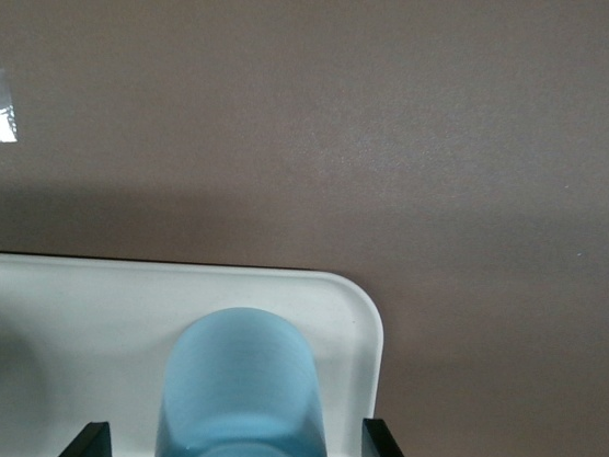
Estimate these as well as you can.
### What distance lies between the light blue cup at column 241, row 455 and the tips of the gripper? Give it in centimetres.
4.1 centimetres.

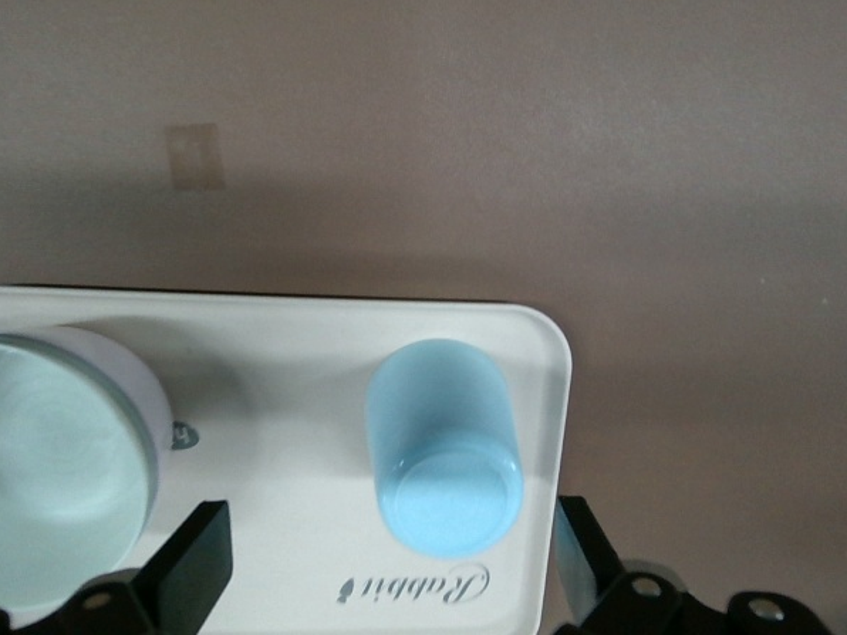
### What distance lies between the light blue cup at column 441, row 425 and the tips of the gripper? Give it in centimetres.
4.6 centimetres.

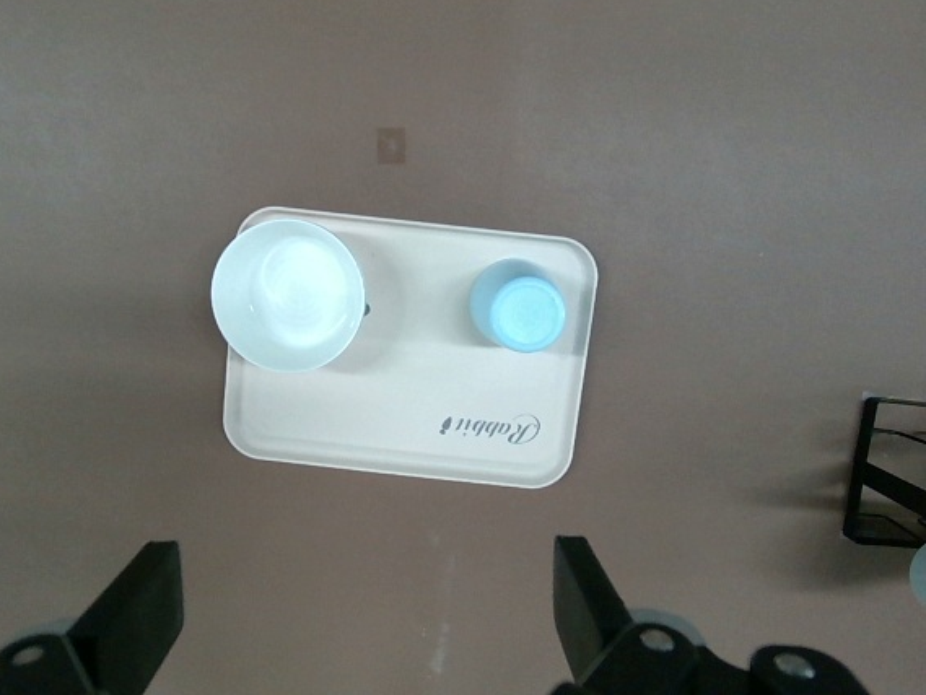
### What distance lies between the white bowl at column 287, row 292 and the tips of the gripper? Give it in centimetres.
38.0 centimetres.

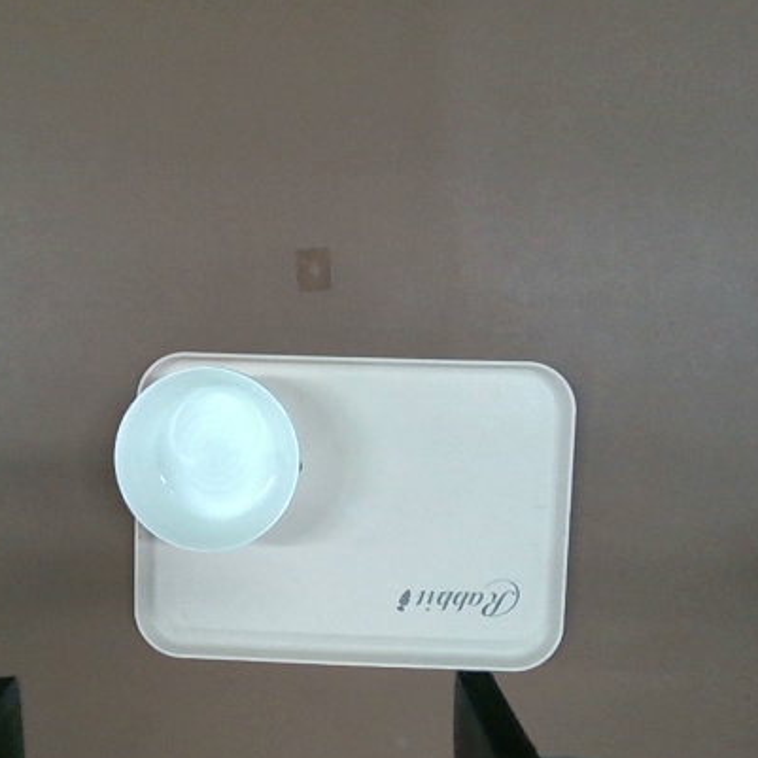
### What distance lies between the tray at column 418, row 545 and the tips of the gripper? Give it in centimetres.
37.4 centimetres.

